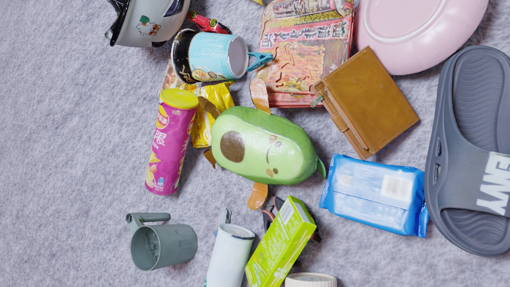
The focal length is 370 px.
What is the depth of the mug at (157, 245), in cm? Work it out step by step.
Edges: (130, 241), (197, 241)
True span ≈ 13.2 cm
Span in the image = 197 − 130 = 67 px
Distance = focal length × true span / span in the image = 370 × 13.2 / 67 = 72.9 cm
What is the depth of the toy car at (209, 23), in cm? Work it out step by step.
Edges: (187, 16), (232, 34)
True span ≈ 10.0 cm
Span in the image = √((232 − 187)² + (34 − 16)²) = 48 px
Distance = focal length × true span / span in the image = 370 × 10.0 / 48 = 77.1 cm
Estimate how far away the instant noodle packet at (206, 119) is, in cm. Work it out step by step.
Edges: (209, 85), (209, 146)
True span ≈ 12.0 cm
Span in the image = 146 − 85 = 61 px
Distance = focal length × true span / span in the image = 370 × 12.0 / 61 = 72.8 cm
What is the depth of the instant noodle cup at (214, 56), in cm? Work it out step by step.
Edges: (170, 56), (249, 56)
True span ≈ 15.1 cm
Span in the image = 249 − 170 = 79 px
Distance = focal length × true span / span in the image = 370 × 15.1 / 79 = 70.7 cm
